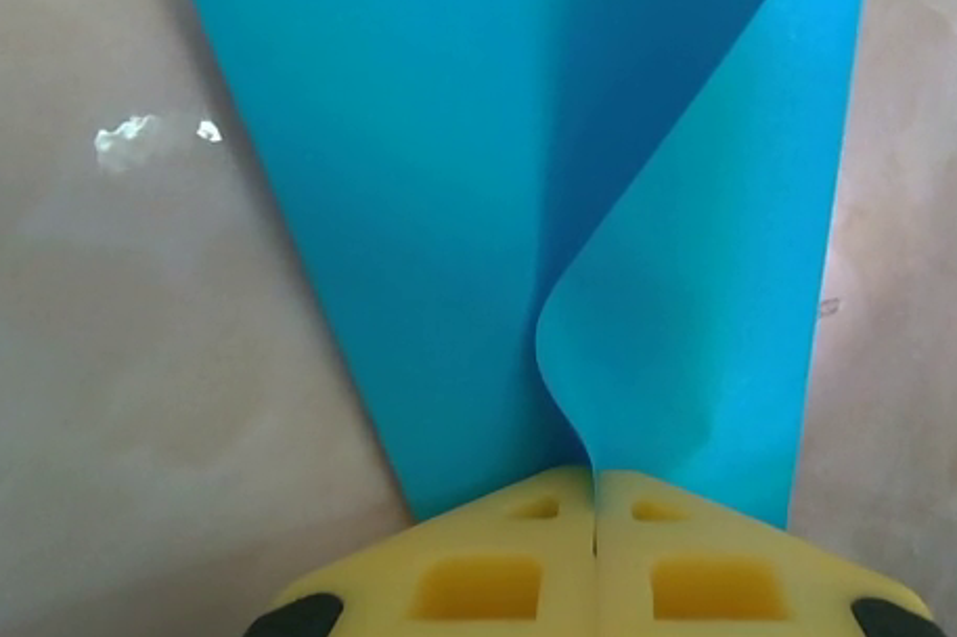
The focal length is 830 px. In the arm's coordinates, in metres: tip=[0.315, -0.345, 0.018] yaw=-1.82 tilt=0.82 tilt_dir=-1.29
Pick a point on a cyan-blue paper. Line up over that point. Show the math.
Cyan-blue paper: pixel (541, 101)
Where the gripper would land: (575, 498)
Gap right in the picture ≈ -0.011 m
Gap up in the picture ≈ 0.045 m
Picture right, in the arm's axes = (cos(yaw), sin(yaw)) = (cos(-1.82), sin(-1.82)) = (-0.247, -0.969)
Picture up, in the arm's axes = (-sin(yaw), cos(yaw)) = (0.969, -0.247)
Move = gap right * picture right + gap up * picture up = -0.011 * (-0.247, -0.969) + 0.045 * (0.969, -0.247) = (0.046, 0.000) m
Target = tip + move = (0.315, -0.345) + (0.046, 0.000) = (0.361, -0.345) m
Length of the move = sqrt(0.046^2 + 0.000^2) = 0.046 m
Lined up before moving (within 0.02 m)? 0.046 >= 0.02, so no
